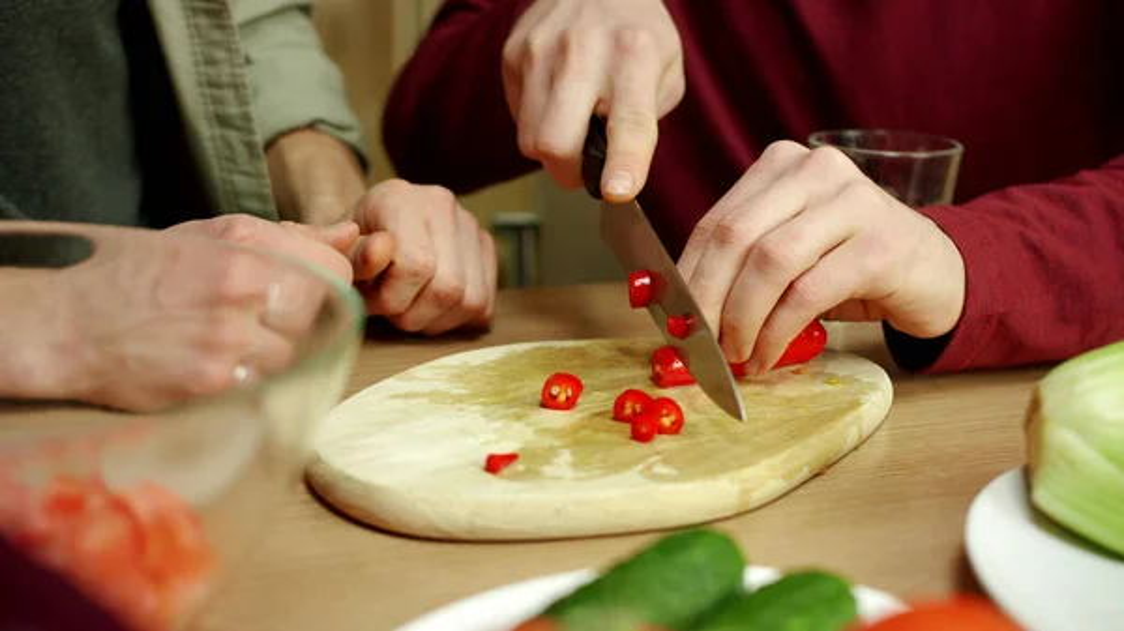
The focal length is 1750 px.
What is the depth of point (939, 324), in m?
0.983
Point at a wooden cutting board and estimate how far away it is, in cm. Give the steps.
Location: (583, 446)
Opposite edges: (308, 469), (881, 418)
Apparent size = sqrt((881 - 308)**2 + (469 - 418)**2) = 575 px
Actual size ~ 28.6 cm
Depth = focal length * actual size / apparent size = 1750 * 28.6 / 575 = 87.0 cm
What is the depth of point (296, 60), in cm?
133.1
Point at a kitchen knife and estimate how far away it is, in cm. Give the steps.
Location: (664, 278)
Opposite edges: (585, 143), (739, 420)
Apparent size = sqrt((739 - 585)**2 + (420 - 143)**2) = 317 px
Actual size ~ 17.6 cm
Depth = focal length * actual size / apparent size = 1750 * 17.6 / 317 = 97.2 cm
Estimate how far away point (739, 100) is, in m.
1.408
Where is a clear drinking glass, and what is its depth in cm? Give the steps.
Location: (902, 161)
Opposite edges: (813, 133), (954, 178)
Apparent size = sqrt((954 - 813)**2 + (178 - 133)**2) = 148 px
Actual size ~ 9.4 cm
Depth = focal length * actual size / apparent size = 1750 * 9.4 / 148 = 111.1 cm
